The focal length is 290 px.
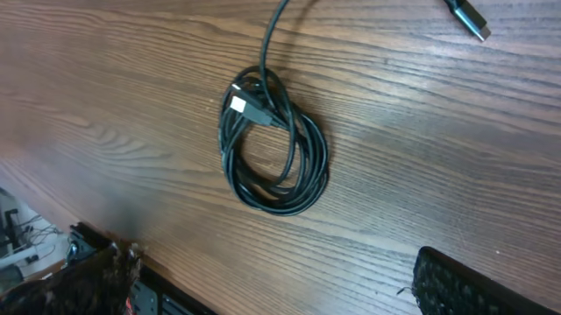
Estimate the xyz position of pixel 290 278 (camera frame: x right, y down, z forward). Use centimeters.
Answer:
(1.4, 13.4, 31.0)

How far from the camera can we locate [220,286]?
0.371m

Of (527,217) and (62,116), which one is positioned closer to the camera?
(527,217)

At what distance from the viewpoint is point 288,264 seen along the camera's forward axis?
30.7 cm

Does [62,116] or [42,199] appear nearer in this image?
[62,116]

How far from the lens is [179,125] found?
34.4cm

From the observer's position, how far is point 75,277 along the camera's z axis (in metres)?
0.069

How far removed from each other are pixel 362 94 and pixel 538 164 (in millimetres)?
126

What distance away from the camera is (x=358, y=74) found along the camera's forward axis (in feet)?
0.754

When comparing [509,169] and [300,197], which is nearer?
[509,169]

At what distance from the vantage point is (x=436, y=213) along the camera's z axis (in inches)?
8.75

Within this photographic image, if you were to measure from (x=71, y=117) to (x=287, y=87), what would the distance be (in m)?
0.406

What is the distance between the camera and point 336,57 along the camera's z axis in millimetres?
236

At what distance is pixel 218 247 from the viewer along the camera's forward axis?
356 millimetres

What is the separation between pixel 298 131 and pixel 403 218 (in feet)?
0.377

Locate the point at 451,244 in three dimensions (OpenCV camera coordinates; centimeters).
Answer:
(13.7, 7.0, 22.2)

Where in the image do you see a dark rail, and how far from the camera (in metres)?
(154,293), 0.409 metres

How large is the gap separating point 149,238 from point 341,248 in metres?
0.302
